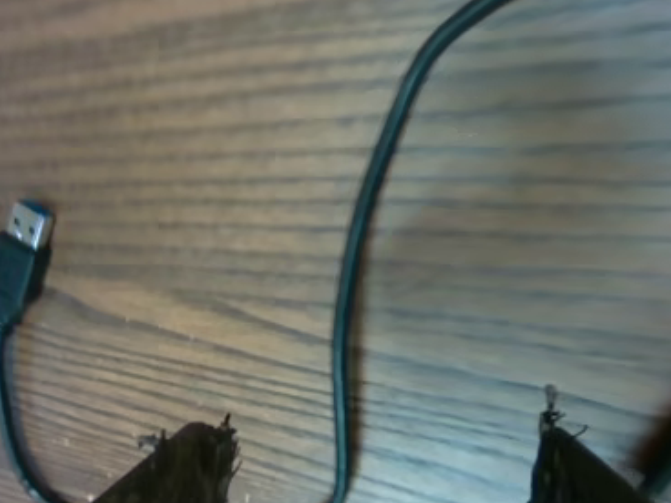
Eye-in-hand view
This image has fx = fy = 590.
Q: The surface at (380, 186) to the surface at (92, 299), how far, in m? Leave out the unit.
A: 0.106
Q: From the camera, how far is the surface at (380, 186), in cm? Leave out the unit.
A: 15.8
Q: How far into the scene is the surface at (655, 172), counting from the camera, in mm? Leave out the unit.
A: 133
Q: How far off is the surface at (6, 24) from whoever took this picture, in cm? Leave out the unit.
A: 18.9
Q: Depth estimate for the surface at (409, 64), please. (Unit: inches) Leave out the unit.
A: 5.8
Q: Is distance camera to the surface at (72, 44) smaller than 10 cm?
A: no
